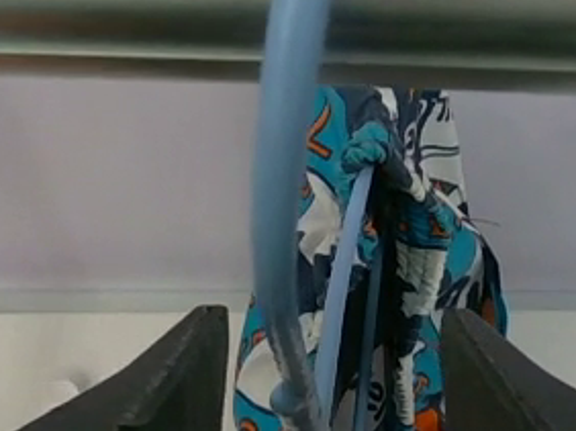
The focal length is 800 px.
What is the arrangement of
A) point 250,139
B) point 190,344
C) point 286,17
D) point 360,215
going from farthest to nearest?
1. point 250,139
2. point 360,215
3. point 190,344
4. point 286,17

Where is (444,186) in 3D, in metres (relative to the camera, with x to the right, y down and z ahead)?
(0.073, -0.013, 0.367)

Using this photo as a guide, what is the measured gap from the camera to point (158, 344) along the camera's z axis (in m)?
0.122

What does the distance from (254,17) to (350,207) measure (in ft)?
0.488

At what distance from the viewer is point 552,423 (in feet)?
0.287

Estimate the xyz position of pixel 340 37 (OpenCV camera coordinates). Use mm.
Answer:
(4, -13, 58)

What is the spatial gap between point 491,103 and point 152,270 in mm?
299

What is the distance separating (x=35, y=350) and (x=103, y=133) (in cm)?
21.1

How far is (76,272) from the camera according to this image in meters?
0.636

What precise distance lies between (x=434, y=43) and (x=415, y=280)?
0.178m

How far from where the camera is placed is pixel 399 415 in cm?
23.7

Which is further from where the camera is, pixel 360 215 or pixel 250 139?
pixel 250 139

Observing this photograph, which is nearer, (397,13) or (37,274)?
(397,13)

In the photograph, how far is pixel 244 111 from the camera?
1.580ft

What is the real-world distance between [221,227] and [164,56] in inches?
20.47

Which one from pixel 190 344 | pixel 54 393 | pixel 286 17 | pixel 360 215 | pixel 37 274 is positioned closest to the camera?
pixel 286 17

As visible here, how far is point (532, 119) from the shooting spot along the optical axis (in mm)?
478

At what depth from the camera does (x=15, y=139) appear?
0.510 meters

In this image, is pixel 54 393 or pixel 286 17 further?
pixel 54 393

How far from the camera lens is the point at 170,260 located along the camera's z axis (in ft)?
2.029

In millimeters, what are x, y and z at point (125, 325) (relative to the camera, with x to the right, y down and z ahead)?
(-126, 86, 634)

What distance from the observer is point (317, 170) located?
0.227 metres

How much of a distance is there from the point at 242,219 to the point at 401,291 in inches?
13.58
